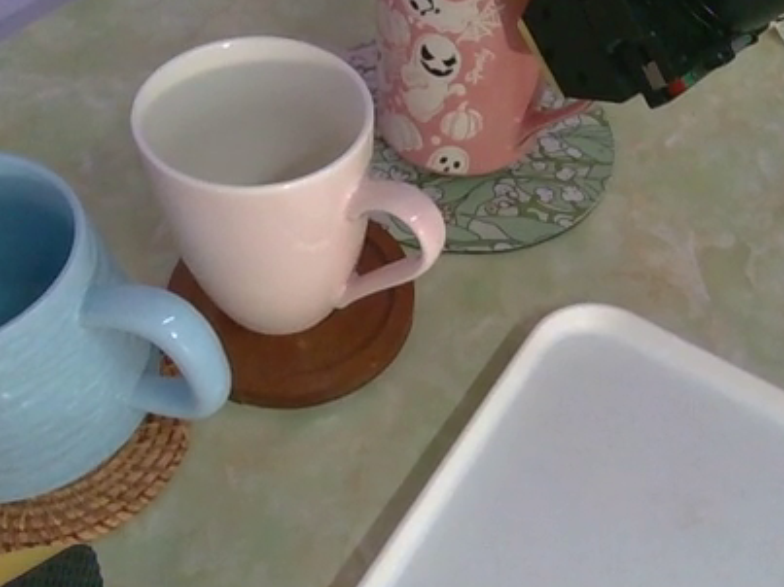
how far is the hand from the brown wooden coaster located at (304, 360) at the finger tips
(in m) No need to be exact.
0.24
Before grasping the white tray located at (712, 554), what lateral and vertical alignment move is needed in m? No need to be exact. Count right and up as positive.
[+0.09, -0.16]
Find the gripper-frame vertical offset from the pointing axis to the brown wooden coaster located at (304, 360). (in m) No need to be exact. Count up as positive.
-0.11
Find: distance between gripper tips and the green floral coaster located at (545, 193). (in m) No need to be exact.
0.32
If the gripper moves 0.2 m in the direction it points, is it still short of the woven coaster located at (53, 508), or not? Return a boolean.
False
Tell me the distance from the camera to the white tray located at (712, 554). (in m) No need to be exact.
0.29
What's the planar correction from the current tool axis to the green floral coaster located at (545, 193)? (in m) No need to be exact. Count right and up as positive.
[+0.04, -0.07]
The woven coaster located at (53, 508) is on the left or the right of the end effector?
left
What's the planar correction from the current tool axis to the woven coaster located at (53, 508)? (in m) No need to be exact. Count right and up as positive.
[-0.15, -0.13]
